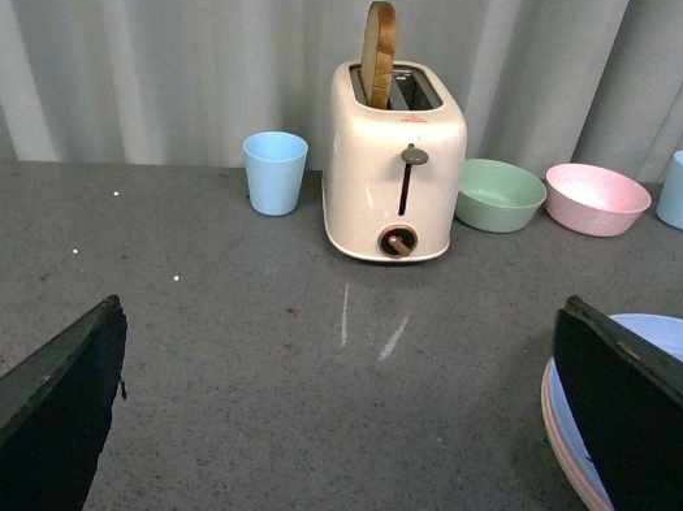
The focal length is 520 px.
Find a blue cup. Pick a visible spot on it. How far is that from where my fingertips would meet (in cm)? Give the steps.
Where the fingertips would meet: at (336, 315), depth ≈ 10.2 cm
Blue cup: at (275, 154), depth ≈ 65.0 cm
Forward = object depth - fingertip depth = 65.0 - 10.2 = 54.8 cm
Right of the fingertips ≈ -2.9 cm
Down from the fingertips ≈ -8.6 cm
Total distance = √(forward² + right² + down²) = √(54.8² + (-2.9)² + (-8.6)²) = 55.5 cm
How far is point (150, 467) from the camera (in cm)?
36.0
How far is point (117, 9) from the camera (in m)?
0.618
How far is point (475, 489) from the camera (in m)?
0.353
